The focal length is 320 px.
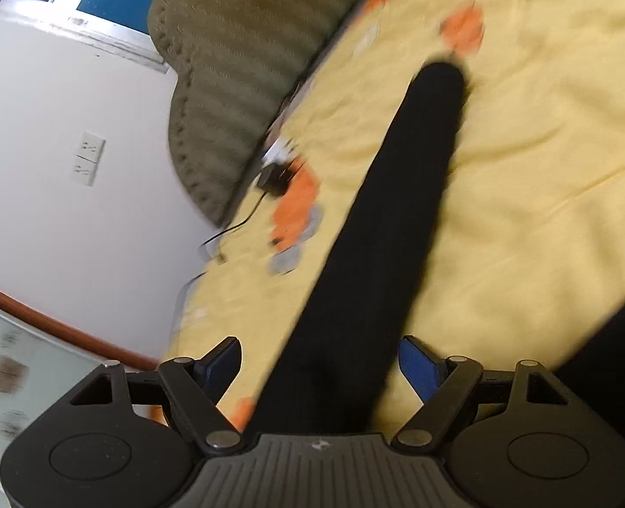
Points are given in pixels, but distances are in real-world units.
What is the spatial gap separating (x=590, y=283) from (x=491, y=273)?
4.7cm

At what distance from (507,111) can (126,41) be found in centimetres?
111.1

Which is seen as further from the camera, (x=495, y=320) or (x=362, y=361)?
(x=362, y=361)

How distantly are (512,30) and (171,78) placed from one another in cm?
99.1

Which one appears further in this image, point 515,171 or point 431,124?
point 431,124

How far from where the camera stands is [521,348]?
9.9cm

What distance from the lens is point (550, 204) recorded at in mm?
106

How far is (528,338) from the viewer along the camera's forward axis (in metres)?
0.098

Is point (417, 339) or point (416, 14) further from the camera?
point (416, 14)

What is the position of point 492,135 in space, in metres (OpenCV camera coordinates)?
(0.090, -0.061, 0.140)

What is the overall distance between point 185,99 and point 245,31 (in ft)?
0.887

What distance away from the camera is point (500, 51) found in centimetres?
14.7

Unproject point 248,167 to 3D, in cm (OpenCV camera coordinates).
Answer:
(-20.1, -27.3, 99.2)

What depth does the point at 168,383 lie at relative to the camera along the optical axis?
0.252 ft

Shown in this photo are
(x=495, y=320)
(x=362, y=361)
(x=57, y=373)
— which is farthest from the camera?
(x=57, y=373)

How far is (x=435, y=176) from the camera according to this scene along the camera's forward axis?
16.6cm

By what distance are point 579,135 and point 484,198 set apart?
58mm

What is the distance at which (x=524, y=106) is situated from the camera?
12.2 centimetres

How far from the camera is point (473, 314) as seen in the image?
0.410ft

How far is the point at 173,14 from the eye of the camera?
2.288 ft

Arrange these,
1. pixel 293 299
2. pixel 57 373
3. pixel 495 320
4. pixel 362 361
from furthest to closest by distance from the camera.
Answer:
pixel 57 373, pixel 293 299, pixel 362 361, pixel 495 320

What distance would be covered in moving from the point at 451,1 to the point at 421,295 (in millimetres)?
291

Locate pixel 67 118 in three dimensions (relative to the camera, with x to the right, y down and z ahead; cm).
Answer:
(-81.7, -46.1, 79.3)
